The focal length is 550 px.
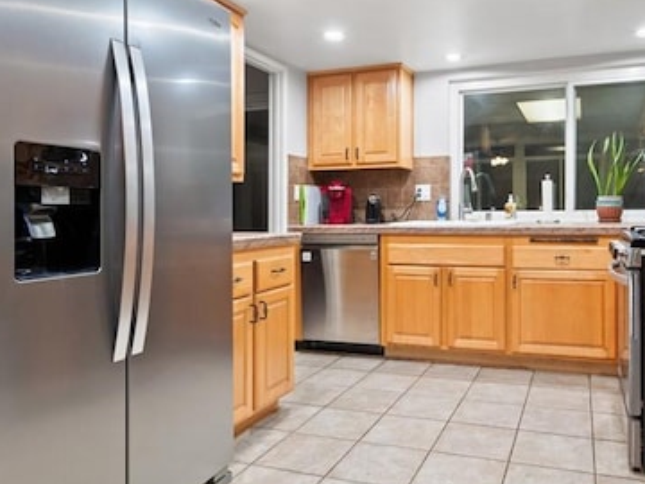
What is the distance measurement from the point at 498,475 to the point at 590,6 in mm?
2519

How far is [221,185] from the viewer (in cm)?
187

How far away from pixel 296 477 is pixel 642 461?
1.27 m

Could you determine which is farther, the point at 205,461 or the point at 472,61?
the point at 472,61

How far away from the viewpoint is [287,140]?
4236 mm

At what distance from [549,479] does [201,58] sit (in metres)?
1.85

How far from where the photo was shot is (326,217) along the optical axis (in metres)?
4.49

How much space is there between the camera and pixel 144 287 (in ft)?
5.00

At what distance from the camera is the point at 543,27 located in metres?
3.25

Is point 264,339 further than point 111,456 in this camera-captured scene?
Yes

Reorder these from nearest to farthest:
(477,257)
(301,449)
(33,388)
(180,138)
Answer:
(33,388)
(180,138)
(301,449)
(477,257)

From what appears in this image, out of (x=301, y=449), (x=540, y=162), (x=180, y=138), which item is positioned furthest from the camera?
(x=540, y=162)

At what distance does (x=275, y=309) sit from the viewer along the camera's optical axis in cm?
258

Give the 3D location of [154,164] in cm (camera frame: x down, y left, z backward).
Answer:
(-21, 45, -161)

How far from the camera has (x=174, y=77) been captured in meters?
1.69

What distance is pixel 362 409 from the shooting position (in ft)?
8.84

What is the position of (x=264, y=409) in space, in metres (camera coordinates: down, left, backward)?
(0.77, 0.25, -2.57)

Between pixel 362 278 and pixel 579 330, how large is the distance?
1432mm

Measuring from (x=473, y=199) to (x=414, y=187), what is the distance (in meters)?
0.48

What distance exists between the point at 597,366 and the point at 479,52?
7.46 ft

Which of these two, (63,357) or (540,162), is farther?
(540,162)

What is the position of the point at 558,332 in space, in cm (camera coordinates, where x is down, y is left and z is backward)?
(54, -142, -310)

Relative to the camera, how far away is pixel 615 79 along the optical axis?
12.0 feet
